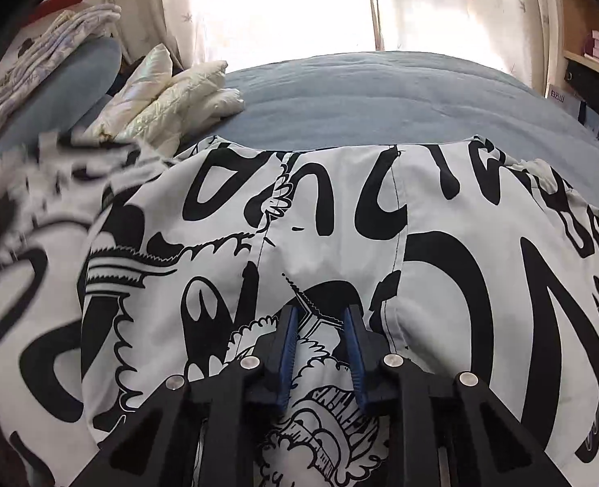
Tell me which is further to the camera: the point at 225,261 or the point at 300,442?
the point at 225,261

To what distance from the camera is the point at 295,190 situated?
0.157 metres

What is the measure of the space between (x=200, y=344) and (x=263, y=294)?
0.156ft

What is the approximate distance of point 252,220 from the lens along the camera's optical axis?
5.92 inches

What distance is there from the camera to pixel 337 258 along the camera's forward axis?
0.403 feet

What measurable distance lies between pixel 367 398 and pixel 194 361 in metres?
0.095

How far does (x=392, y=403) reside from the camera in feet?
0.213

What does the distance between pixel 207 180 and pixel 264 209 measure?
5.6 centimetres

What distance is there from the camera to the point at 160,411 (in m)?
0.053

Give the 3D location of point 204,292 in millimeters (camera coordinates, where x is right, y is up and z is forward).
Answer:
(-53, -27, 132)

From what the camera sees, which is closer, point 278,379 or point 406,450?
point 406,450

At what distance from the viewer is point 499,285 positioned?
89 mm

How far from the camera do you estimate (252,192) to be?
0.539 feet

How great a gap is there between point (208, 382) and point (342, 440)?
0.189ft

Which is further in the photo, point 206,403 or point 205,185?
point 205,185

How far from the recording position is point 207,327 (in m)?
0.127

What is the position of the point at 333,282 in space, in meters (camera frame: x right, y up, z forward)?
(0.016, -0.018, 0.116)

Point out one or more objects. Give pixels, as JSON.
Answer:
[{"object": "blue-grey bed", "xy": [368, 94]}, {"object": "folded cream padded jacket", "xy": [177, 98]}, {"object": "grey-blue pillow", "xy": [76, 81]}]
